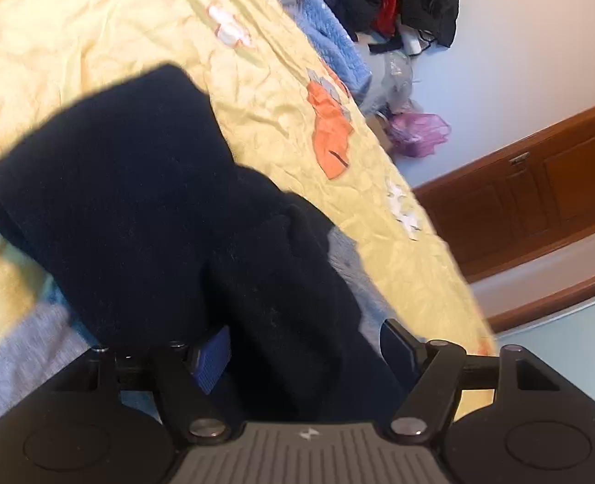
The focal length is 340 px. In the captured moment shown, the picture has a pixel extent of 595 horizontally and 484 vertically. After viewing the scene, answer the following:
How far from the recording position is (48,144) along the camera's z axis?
10.9 centimetres

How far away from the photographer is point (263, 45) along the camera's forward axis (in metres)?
0.324

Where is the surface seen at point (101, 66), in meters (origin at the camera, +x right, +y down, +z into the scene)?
(-0.111, -0.099, 0.153)

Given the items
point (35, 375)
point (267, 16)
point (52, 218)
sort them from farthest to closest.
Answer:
point (267, 16) > point (52, 218) > point (35, 375)

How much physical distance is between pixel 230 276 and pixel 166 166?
2.44 inches

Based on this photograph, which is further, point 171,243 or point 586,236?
point 586,236

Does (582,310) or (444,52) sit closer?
(582,310)

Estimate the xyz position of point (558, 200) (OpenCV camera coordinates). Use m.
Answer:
(1.808, -0.292, 1.874)

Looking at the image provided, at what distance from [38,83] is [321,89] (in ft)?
1.128

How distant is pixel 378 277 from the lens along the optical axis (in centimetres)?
34.0

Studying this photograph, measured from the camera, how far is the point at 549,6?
51.04 inches

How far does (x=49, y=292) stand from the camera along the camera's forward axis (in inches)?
4.02

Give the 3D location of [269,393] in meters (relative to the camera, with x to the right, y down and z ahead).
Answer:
(-0.013, 0.068, 0.145)

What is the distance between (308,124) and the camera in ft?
1.088

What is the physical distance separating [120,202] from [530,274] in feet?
8.809

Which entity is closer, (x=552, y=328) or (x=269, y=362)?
(x=269, y=362)

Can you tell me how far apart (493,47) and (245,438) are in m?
2.314

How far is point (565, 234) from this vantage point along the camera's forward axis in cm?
196.0

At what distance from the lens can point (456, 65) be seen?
69.11 inches

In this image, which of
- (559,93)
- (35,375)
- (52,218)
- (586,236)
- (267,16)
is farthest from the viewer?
(586,236)

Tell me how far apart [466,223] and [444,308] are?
2.009 metres

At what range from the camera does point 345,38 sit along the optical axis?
62.4 cm
